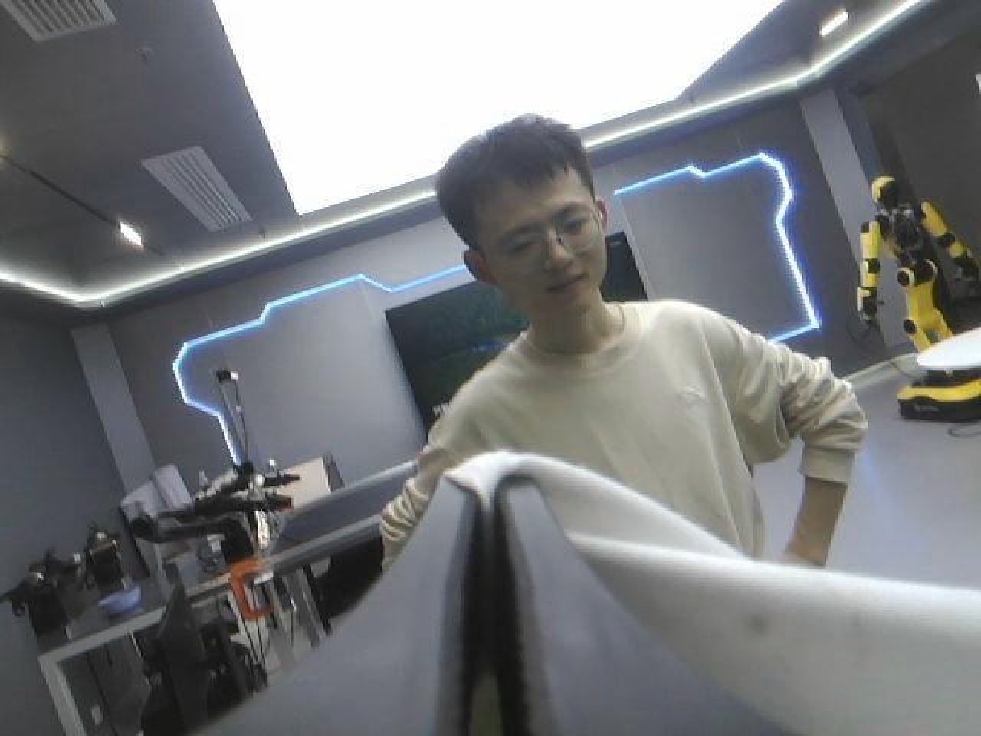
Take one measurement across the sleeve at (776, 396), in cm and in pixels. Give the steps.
Real size ≈ 16.4 cm
Edges: (750, 461), (795, 352)
Apparent size = sqrt((795 - 750)^2 + (461 - 352)^2) = 118 px
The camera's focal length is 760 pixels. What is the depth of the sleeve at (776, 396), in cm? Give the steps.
Depth = focal length * real size / apparent size = 760 * 16.4 / 118 = 105.6 cm
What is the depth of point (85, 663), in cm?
272.5
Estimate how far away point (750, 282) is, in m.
5.449
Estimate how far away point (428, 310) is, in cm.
525.3
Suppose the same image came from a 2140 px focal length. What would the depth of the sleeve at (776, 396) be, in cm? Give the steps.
Depth = focal length * real size / apparent size = 2140 * 16.4 / 118 = 297.4 cm
